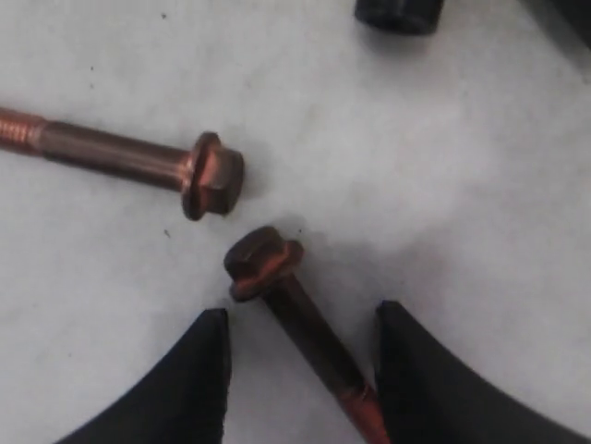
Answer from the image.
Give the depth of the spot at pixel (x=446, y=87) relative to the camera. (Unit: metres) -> 0.107 m.
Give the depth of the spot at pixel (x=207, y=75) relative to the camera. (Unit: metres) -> 0.108 m.
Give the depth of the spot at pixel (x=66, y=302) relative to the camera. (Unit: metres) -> 0.126 m.
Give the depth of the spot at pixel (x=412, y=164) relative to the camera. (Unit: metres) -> 0.113 m.
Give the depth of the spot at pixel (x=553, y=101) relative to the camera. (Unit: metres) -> 0.106 m.
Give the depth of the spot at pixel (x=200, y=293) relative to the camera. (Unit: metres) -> 0.125 m.
